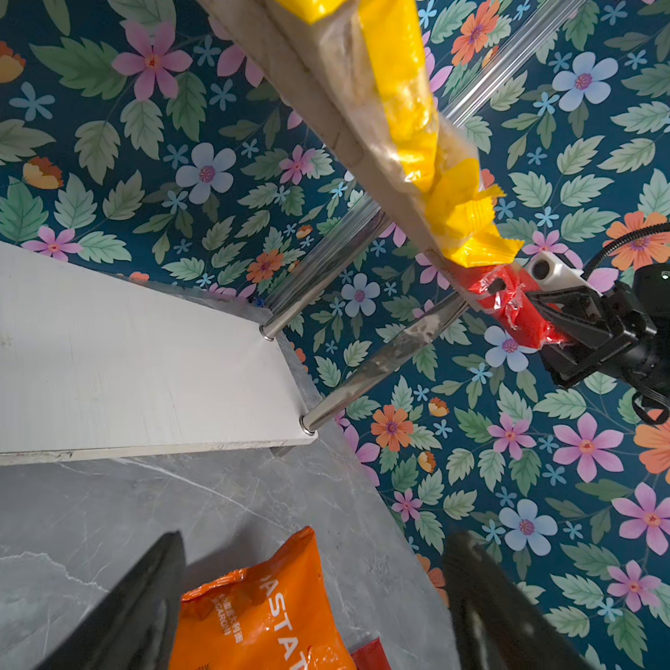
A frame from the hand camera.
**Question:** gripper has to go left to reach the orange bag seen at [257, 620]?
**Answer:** Yes

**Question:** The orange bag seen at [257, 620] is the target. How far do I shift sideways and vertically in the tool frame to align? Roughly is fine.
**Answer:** Left by 2 inches / down by 10 inches

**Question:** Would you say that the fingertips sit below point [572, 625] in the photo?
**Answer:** No

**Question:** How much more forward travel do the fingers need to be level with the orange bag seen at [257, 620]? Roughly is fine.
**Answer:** 5 inches

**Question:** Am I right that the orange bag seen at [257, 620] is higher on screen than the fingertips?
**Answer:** No

